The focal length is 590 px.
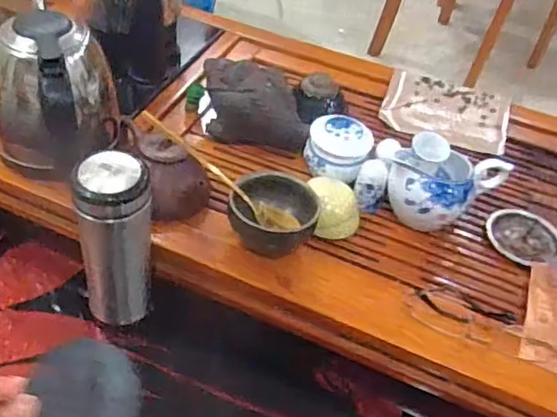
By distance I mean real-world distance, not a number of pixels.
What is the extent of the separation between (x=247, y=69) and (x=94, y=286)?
0.293 m

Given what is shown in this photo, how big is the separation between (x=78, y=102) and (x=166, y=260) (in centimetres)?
17.8

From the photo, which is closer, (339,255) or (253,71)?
(339,255)

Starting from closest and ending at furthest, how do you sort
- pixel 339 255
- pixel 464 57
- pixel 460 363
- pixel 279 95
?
pixel 460 363 < pixel 339 255 < pixel 279 95 < pixel 464 57

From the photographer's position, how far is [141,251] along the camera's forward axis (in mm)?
511

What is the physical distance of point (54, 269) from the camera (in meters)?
0.607

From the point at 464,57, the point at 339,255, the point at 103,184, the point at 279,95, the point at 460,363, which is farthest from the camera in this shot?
the point at 464,57

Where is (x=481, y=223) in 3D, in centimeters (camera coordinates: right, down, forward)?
(21.5, 1.5, 63.9)

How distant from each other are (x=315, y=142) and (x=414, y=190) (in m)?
0.115

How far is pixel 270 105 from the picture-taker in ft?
2.096

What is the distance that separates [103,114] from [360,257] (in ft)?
0.974

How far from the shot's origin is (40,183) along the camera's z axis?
601 mm

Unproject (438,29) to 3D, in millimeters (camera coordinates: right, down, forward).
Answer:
(494, -554, 1830)

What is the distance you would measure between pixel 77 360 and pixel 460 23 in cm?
182.4

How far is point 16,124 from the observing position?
1.830 ft

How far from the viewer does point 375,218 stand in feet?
2.057

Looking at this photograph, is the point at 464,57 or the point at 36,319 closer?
the point at 36,319

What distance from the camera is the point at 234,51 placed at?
0.806 m

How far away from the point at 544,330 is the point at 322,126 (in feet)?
0.931

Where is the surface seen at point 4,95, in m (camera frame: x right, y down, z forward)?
(-0.261, -0.108, 0.544)

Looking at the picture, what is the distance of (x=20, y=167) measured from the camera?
0.592 m

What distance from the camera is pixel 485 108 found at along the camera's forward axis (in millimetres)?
769

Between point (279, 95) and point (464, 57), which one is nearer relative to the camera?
point (279, 95)
